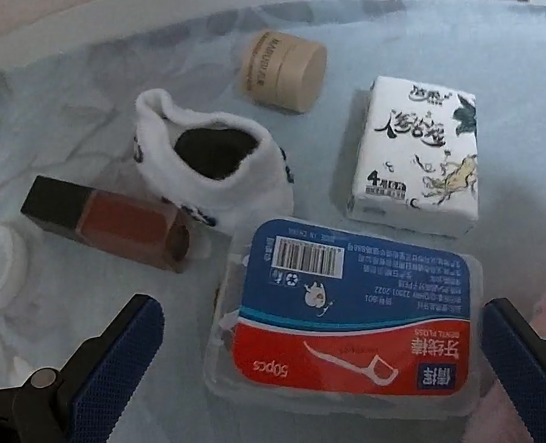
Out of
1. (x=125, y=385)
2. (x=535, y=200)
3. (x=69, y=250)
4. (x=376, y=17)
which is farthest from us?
(x=376, y=17)

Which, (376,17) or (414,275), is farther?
(376,17)

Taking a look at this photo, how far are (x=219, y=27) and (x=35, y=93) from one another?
12.0 cm

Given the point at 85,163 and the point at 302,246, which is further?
the point at 85,163

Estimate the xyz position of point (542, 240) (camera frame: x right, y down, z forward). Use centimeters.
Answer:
(9.5, 0.8, 10.9)

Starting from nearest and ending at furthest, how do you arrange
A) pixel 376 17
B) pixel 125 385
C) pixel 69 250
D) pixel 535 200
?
pixel 125 385 → pixel 535 200 → pixel 69 250 → pixel 376 17

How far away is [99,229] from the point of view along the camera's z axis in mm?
130

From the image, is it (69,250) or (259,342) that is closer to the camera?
(259,342)

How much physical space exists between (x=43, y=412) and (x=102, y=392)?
17 millimetres

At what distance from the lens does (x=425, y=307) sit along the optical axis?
0.297ft

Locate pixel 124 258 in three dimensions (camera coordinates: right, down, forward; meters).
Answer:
(-0.056, 0.014, 0.135)

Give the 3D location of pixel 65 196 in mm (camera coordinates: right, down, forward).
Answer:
(-87, -9, 140)

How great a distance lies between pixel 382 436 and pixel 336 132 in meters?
0.115

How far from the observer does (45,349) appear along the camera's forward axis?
12.3cm

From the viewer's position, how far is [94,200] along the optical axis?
0.447 feet

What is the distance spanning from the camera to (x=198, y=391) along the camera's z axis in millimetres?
104

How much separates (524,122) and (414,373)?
11.8cm

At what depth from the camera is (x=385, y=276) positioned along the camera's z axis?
93 millimetres

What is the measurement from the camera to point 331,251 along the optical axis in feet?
0.314

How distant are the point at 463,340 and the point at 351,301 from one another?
34 millimetres

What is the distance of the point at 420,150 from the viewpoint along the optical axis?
5.09 inches

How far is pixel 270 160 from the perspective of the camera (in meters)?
0.117
